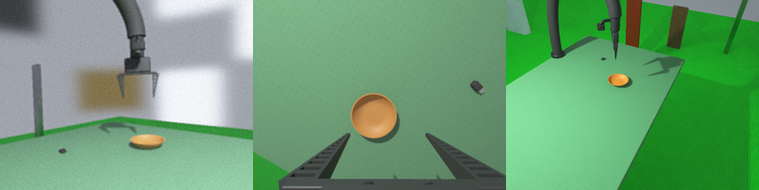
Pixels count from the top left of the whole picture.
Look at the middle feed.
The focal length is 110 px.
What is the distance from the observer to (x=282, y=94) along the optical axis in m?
0.32

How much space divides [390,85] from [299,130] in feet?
0.95

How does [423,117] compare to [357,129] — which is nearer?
[357,129]

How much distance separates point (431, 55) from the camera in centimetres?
30.5

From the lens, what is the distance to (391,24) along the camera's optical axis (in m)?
0.30

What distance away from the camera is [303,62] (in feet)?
1.01

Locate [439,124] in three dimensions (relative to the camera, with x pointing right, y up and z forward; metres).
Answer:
(0.169, -0.082, 0.322)

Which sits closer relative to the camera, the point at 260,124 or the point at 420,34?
the point at 420,34

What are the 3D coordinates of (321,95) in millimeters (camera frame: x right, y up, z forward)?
(-161, -3, 317)

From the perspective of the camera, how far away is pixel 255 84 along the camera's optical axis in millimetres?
315

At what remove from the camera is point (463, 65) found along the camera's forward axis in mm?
307

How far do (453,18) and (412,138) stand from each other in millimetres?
339

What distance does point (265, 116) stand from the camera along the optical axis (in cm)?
32.4

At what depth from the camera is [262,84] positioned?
0.32 m

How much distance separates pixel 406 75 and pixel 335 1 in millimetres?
264

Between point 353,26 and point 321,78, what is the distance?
0.16 metres
